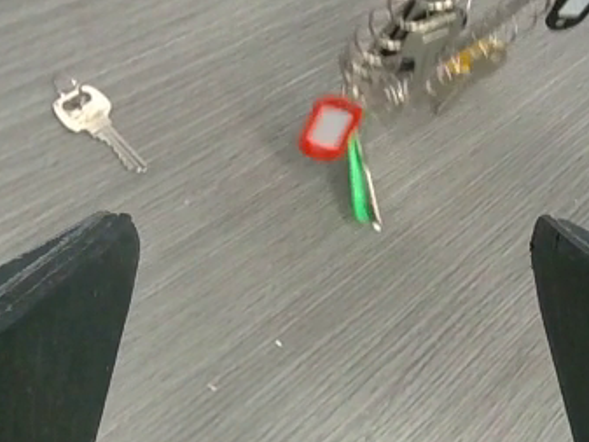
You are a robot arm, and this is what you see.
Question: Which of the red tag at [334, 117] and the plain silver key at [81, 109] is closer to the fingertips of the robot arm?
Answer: The red tag is nearer.

